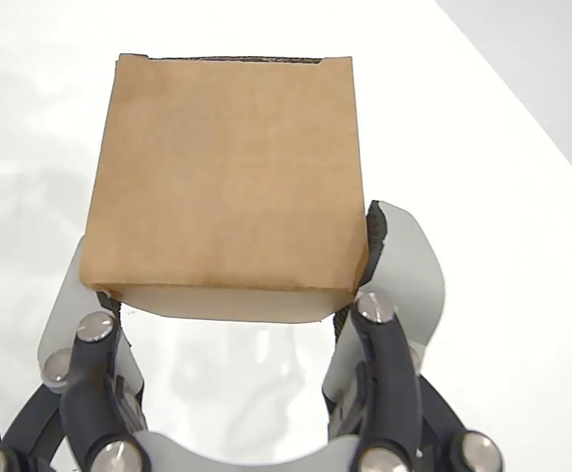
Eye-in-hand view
**Question:** Does the surface at (x=365, y=119) sit beyond the 20 cm mark from the camera? Return a boolean.
**Answer:** True

**Question:** Next: depth of the surface at (x=98, y=17) minus depth of the carton near (x=227, y=179). Measure in cm.
**Answer:** 32.0 cm.

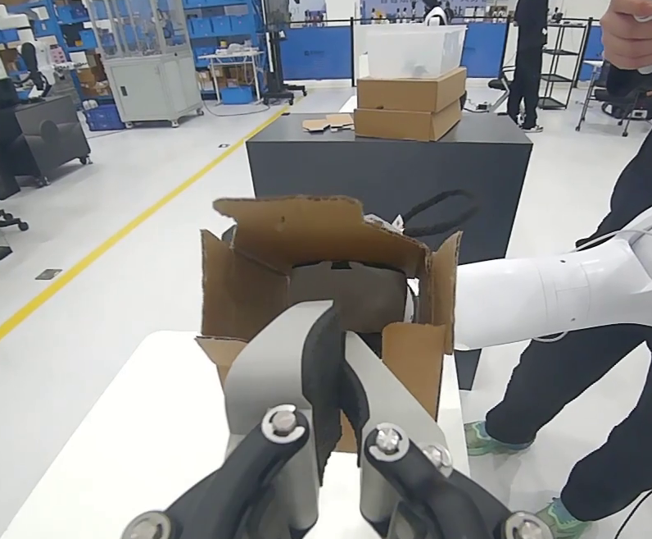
**Question:** Does the black stand near (x=396, y=171) sit beyond the 200 cm mark from the camera? Return a boolean.
**Answer:** False

**Question:** Next: depth of the surface at (x=575, y=149) minus depth of the surface at (x=613, y=421). Measure in cm.
**Answer:** 262.4 cm.

